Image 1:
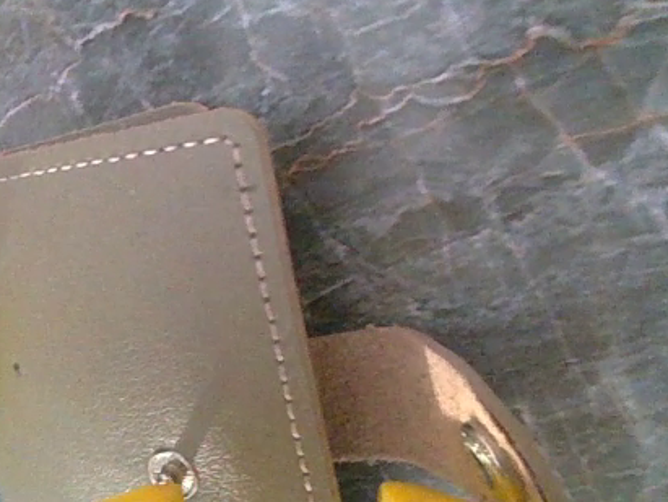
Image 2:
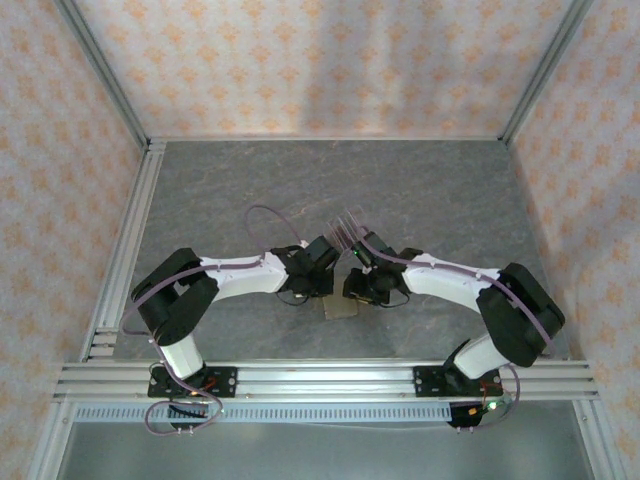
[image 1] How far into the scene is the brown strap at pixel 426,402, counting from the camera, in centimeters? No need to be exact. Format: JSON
{"estimate_cm": 9}
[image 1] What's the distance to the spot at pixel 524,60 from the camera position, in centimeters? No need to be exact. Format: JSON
{"estimate_cm": 8}
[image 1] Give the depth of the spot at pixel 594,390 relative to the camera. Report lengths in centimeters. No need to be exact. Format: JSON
{"estimate_cm": 9}
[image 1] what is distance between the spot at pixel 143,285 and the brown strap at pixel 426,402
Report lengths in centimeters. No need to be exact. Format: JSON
{"estimate_cm": 4}
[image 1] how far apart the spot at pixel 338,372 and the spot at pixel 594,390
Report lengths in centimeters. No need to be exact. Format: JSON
{"estimate_cm": 3}
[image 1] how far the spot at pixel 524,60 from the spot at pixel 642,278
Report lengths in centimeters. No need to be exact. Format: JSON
{"estimate_cm": 3}
